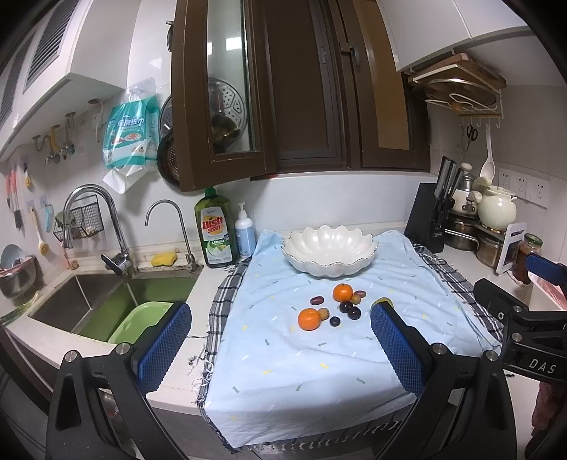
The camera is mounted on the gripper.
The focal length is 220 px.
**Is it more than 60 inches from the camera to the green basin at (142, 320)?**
no

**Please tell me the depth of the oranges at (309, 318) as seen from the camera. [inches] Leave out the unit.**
15.4

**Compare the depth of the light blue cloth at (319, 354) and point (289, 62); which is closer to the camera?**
light blue cloth at (319, 354)

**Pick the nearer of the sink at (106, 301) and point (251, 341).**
point (251, 341)

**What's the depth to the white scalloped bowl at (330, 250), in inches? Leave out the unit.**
27.6

